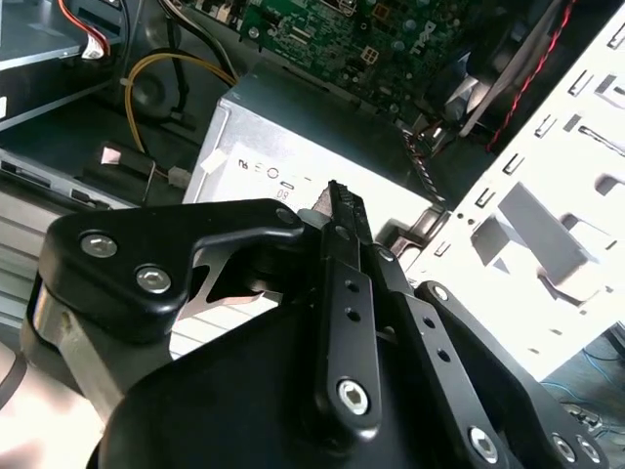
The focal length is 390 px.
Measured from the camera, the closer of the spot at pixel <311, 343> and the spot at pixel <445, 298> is the spot at pixel <311, 343>.
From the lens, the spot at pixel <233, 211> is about 4.2 inches away.
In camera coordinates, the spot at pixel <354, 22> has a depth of 11.8 inches.
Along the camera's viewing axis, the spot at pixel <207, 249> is 3.7 inches out.
